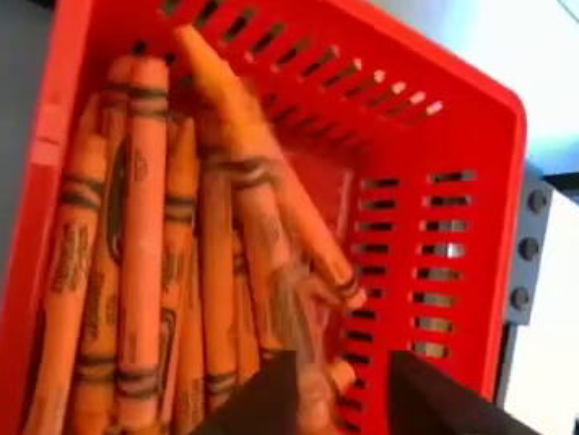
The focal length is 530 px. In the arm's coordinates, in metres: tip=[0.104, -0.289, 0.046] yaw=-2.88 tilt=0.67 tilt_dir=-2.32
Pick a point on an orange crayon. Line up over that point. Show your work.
Orange crayon: pixel (189, 373)
Going straight down, the gripper lands at: (258, 356)
Offset right in the image ≈ -0.018 m
Offset up in the image ≈ -0.002 m
Image right, in the arm's axes = (cos(yaw), sin(yaw)) = (cos(-2.88), sin(-2.88)) = (-0.966, -0.259)
Image up, in the arm's axes = (-sin(yaw), cos(yaw)) = (0.259, -0.966)
Move = offset right × image right + offset up × image up = -0.018 × (-0.966, -0.259) + (-0.002) × (0.259, -0.966) = (0.017, 0.007) m
Goal = tip + move = (0.104, -0.289) + (0.017, 0.007) = (0.121, -0.282) m
Distance to move = √(0.017² + 0.007²) = 0.018 m
Lined up to begin with (within 0.02 m)? 0.018 < 0.02, so yes
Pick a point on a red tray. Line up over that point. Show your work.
Red tray: pixel (378, 103)
Going straight down, the gripper lands at: (258, 356)
Offset right in the image ≈ 0.027 m
Offset up in the image ≈ 0.066 m
Image right, in the arm's axes = (cos(yaw), sin(yaw)) = (cos(-2.88), sin(-2.88)) = (-0.966, -0.259)
Image up, in the arm's axes = (-sin(yaw), cos(yaw)) = (0.259, -0.966)
Move = offset right × image right + offset up × image up = 0.027 × (-0.966, -0.259) + 0.066 × (0.259, -0.966) = (-0.009, -0.071) m
Goal = tip + move = (0.104, -0.289) + (-0.009, -0.071) = (0.095, -0.360) m
Distance to move = √((-0.009)² + (-0.071)²) = 0.072 m
Lined up to begin with (within 0.02 m)? 0.072 ≥ 0.02, so no
